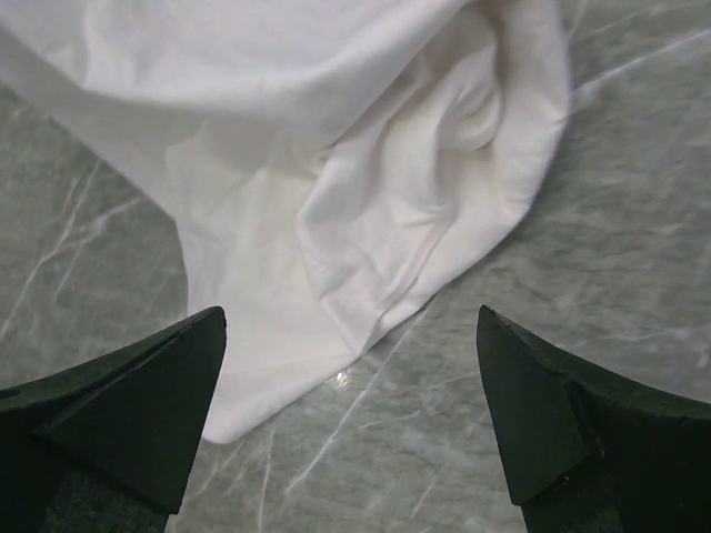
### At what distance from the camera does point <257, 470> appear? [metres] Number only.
0.327

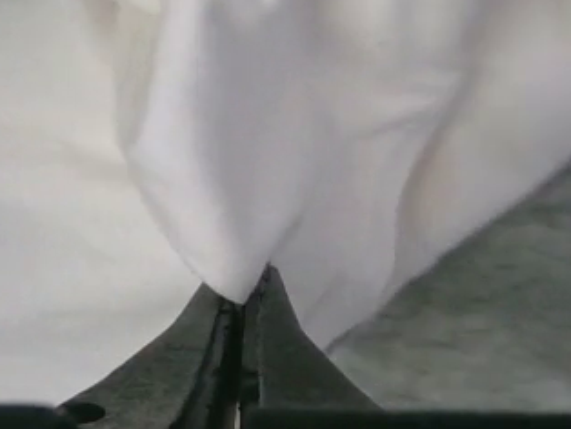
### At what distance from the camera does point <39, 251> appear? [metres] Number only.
0.216

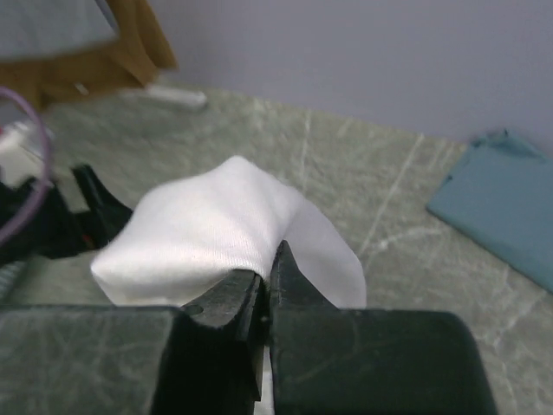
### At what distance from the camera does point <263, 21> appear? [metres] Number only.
0.600

